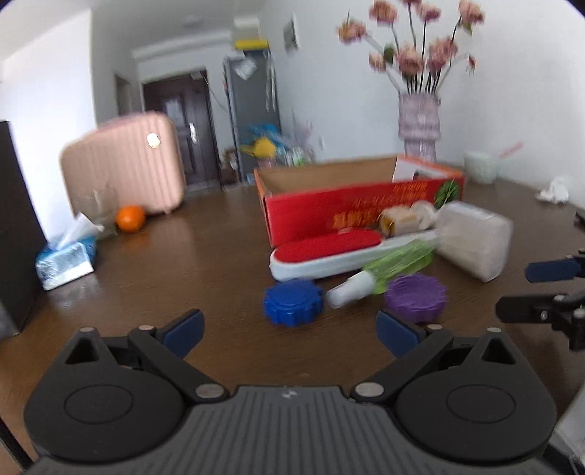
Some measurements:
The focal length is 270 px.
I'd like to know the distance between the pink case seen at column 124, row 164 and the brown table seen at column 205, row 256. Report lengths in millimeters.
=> 352 mm.
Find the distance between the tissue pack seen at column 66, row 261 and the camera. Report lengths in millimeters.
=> 327 mm.
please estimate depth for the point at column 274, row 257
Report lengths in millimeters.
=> 286 mm.
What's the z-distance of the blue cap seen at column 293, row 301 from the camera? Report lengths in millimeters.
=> 229 mm.
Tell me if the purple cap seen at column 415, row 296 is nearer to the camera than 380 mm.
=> Yes.
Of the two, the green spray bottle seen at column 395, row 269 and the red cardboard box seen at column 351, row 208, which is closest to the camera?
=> The green spray bottle.
